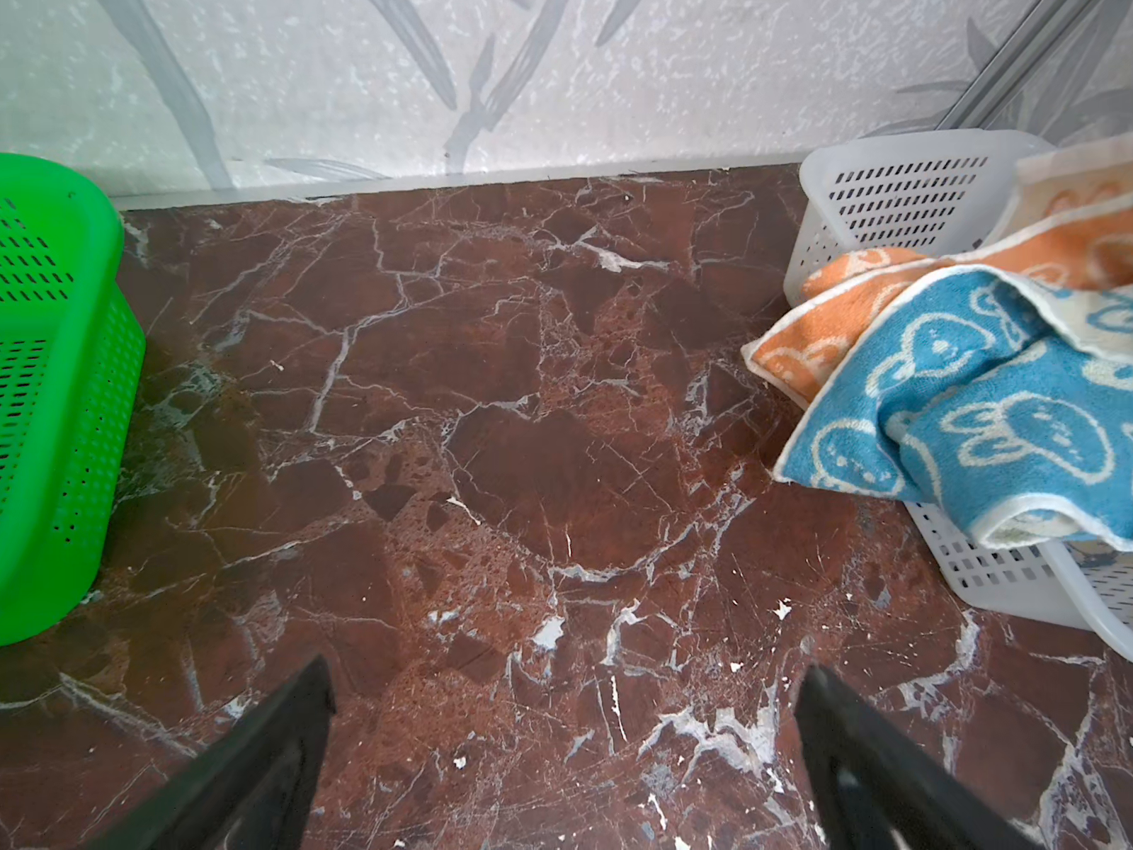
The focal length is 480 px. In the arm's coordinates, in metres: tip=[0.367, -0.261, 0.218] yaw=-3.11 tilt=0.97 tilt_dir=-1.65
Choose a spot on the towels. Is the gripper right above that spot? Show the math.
Towels: at (988, 411)
Where the gripper would land: (504, 699)
Offset right in the image ≈ 0.225 m
Offset up in the image ≈ 0.113 m
Image right, in the arm's axes = (cos(yaw), sin(yaw)) = (cos(-3.11), sin(-3.11)) = (-1.000, -0.032)
Image up, in the arm's axes = (-sin(yaw), cos(yaw)) = (0.032, -1.000)
Move = offset right · image right + offset up · image up = 0.225 · (-1.000, -0.032) + 0.113 · (0.032, -1.000) = (-0.221, -0.120) m
New position = tip + move = (0.367, -0.261) + (-0.221, -0.120) = (0.146, -0.381) m
Distance to move = √((-0.221)² + (-0.120)²) = 0.251 m
Lined up (within 0.02 m)? 0.251 ≥ 0.02, so no
